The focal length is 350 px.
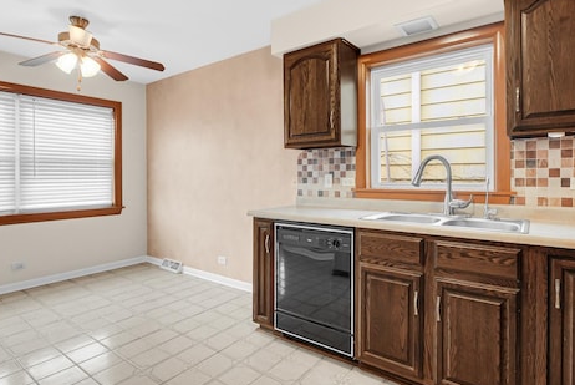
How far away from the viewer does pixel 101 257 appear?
15.1 ft

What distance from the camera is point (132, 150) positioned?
16.2 ft

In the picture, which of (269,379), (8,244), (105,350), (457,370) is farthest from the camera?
(8,244)

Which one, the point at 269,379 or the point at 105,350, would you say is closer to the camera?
the point at 269,379

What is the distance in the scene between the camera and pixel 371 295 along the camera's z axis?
2.14 metres

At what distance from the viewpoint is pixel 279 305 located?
105 inches

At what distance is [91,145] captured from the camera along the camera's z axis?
4.61m

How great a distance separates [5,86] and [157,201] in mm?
2015

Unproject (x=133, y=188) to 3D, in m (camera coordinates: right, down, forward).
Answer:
(-2.10, -0.05, 4.95)

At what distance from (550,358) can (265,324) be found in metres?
1.85

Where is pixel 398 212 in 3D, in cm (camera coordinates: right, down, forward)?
(86, 15, 269)

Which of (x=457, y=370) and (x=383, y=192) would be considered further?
(x=383, y=192)

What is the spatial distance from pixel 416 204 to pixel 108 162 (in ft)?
13.1

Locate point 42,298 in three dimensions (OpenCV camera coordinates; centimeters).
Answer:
(-247, 107, 367)

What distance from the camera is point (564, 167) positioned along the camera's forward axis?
2059 millimetres

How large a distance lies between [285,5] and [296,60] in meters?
0.42

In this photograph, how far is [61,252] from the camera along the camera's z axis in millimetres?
4251

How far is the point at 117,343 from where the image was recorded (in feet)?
8.76

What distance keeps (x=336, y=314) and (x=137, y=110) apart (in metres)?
4.05

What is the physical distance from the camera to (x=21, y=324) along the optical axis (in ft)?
9.97

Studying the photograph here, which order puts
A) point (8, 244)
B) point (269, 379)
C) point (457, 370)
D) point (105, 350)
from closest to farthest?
point (457, 370) < point (269, 379) < point (105, 350) < point (8, 244)

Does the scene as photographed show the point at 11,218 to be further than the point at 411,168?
Yes

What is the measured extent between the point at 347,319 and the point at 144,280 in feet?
9.38
